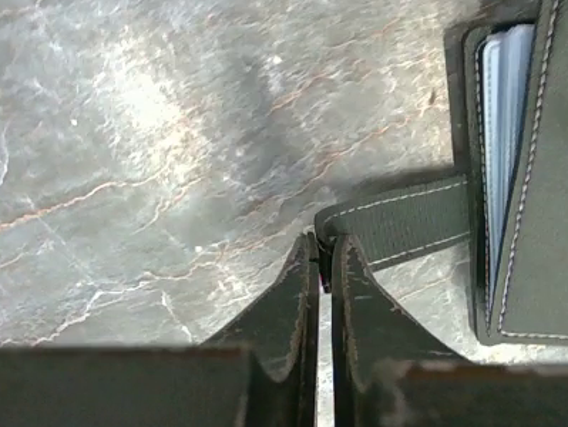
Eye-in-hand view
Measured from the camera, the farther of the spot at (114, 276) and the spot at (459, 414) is the spot at (114, 276).
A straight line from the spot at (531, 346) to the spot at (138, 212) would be 135 mm long.
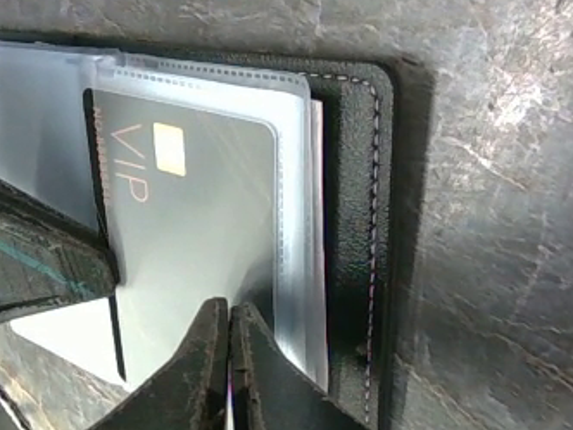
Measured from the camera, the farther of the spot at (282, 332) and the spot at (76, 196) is the spot at (76, 196).
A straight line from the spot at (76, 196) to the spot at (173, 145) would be 46 mm long.
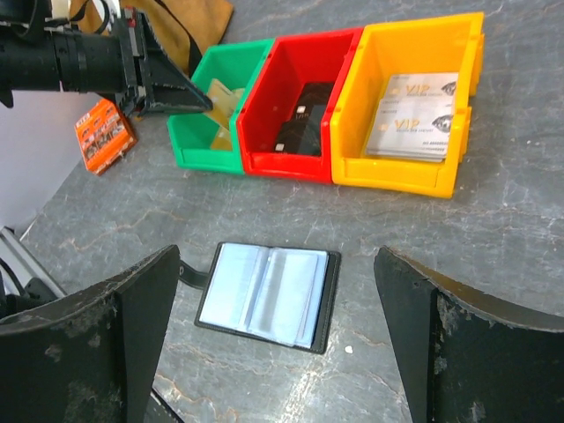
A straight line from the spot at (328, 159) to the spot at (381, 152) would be 66 mm long.
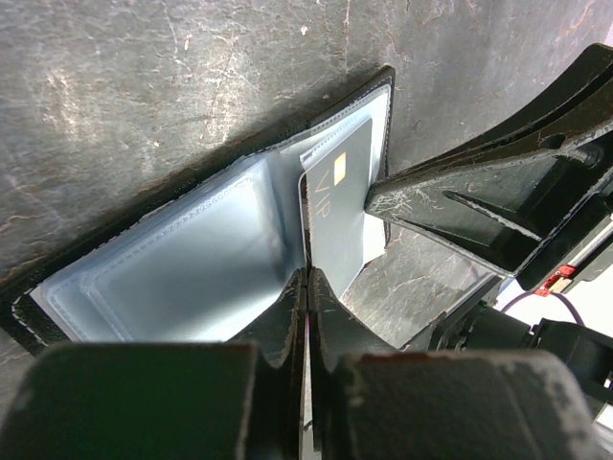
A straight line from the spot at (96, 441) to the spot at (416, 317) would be 319 mm long.
